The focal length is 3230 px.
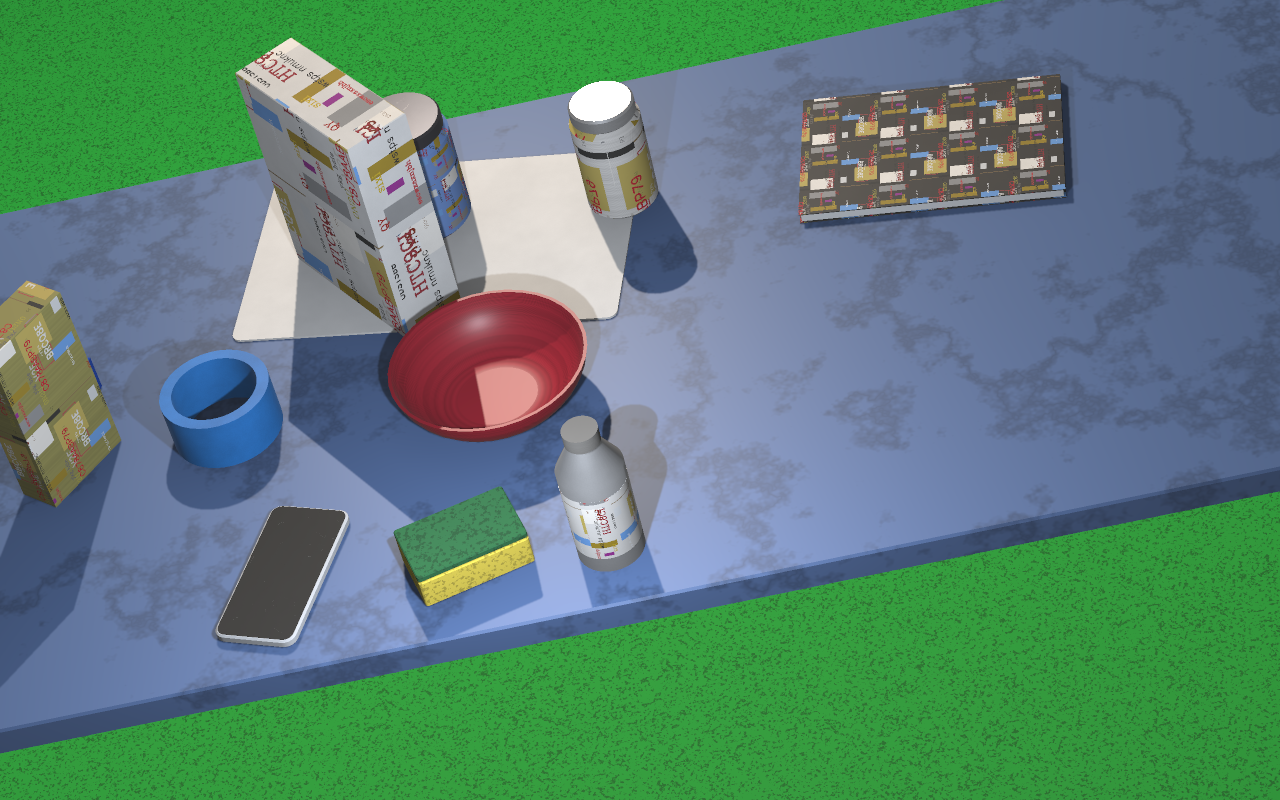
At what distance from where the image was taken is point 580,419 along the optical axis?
2537 mm

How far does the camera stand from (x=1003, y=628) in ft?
12.107

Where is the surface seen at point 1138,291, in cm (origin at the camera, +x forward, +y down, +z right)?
(272.2, -9.2, 42.1)

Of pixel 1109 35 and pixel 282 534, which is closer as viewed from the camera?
pixel 282 534

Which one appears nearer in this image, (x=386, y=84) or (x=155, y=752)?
(x=155, y=752)

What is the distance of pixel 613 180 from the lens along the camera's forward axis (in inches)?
113.07

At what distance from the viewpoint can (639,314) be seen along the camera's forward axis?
2.817 metres

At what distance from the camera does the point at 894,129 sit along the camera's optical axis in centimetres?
291.7

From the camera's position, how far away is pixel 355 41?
4.733 meters

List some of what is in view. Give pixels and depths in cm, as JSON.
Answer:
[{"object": "bowl", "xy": [488, 365], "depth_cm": 279.9}, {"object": "box", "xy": [48, 397], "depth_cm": 272.7}]

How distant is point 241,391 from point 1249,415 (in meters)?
0.872

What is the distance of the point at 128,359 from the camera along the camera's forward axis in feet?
9.513

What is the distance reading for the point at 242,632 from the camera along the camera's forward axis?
261.6cm

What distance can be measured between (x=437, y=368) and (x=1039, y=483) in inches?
21.48

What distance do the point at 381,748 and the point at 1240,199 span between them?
1380 millimetres

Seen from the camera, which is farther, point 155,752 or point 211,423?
point 155,752

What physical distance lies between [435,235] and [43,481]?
39.7cm

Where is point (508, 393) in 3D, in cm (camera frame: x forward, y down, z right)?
(276.9, -0.6, -11.3)
